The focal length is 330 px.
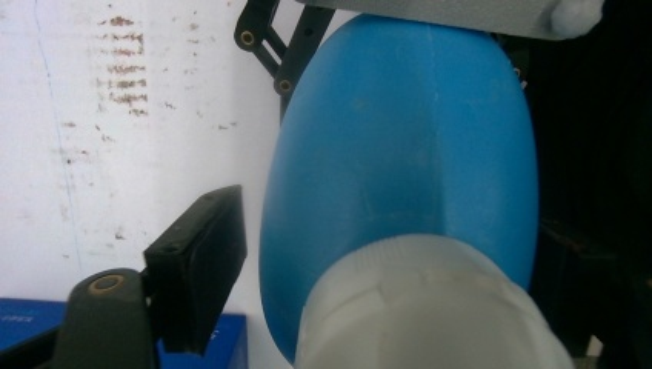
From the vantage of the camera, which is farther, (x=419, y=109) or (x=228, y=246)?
(x=228, y=246)

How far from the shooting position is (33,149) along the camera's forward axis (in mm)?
282

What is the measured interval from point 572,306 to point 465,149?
0.146 ft

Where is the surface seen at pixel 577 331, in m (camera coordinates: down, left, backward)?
(0.032, -0.055, -0.072)

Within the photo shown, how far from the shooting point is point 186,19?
252mm

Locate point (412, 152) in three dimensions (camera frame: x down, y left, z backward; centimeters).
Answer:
(-0.6, -1.6, -6.1)

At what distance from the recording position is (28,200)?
297 millimetres

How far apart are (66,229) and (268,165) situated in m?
0.200

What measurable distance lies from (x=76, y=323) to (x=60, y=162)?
0.301m

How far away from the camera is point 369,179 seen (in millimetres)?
61

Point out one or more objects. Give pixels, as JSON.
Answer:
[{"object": "whitish cap", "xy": [431, 308]}]

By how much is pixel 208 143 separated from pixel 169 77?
2.32 inches

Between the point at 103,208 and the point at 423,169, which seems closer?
the point at 423,169

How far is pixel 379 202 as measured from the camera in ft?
0.199

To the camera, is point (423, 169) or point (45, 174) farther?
point (45, 174)

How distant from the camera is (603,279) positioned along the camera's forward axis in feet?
0.229

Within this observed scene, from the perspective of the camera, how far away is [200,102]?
10.64 inches

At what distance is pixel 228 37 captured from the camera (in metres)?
0.256
